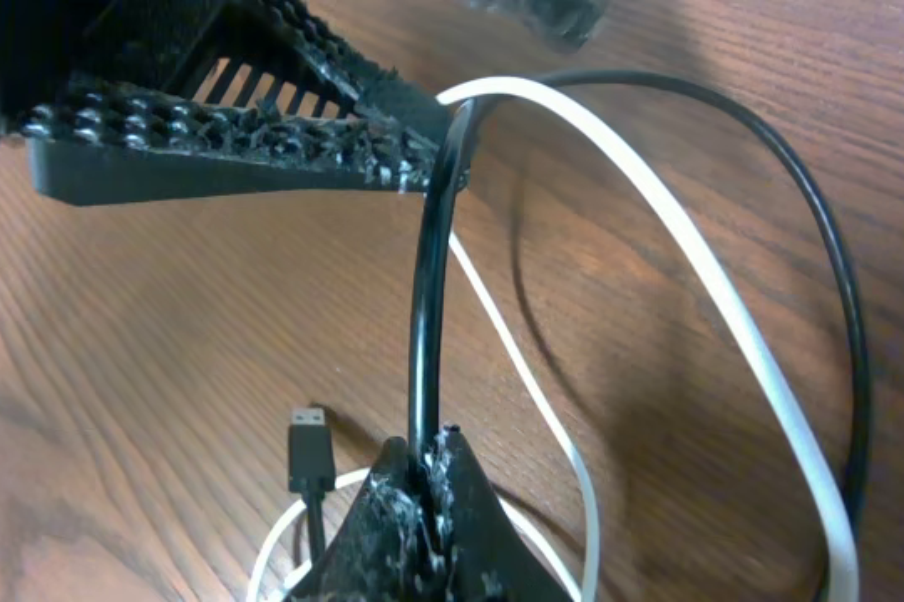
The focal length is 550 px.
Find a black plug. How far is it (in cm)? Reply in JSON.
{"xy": [310, 457], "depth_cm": 17.5}
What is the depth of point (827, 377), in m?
0.163
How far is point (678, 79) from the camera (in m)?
0.217
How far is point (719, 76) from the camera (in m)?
0.213
